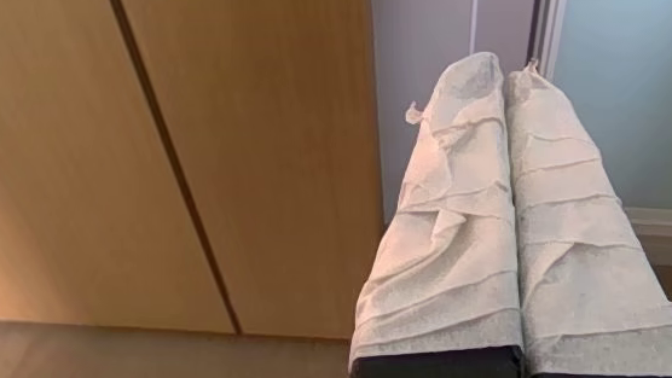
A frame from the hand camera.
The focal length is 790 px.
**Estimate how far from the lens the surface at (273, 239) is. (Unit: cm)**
71 centimetres from the camera.

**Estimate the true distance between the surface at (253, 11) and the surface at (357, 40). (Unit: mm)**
Just about 68 millimetres.

